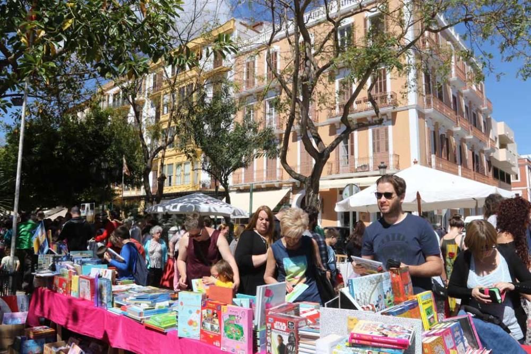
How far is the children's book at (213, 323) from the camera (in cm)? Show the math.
Endpoints: (213, 300), (210, 344)
Real size ≈ 31.3 cm
Size in the image = √((213 − 210)² + (344 − 300)²) = 44 px
Focal length ≈ 410 px
Depth = focal length × real size / size in the image = 410 × 31.3 / 44 = 291.7 cm
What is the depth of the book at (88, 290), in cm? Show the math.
Endpoints: (87, 276), (87, 300)
Real size ≈ 26.6 cm
Size in the image = 300 − 276 = 24 px
Depth = focal length × real size / size in the image = 410 × 26.6 / 24 = 454.4 cm
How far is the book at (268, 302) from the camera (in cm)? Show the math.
Endpoints: (267, 284), (264, 328)
Real size ≈ 29.6 cm
Size in the image = √((267 − 264)² + (328 − 284)²) = 44 px
Depth = focal length × real size / size in the image = 410 × 29.6 / 44 = 275.8 cm
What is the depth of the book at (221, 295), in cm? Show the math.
Endpoints: (206, 292), (233, 296)
Real size ≈ 19.9 cm
Size in the image = √((233 − 206)² + (296 − 292)²) = 27 px
Depth = focal length × real size / size in the image = 410 × 19.9 / 27 = 302.2 cm
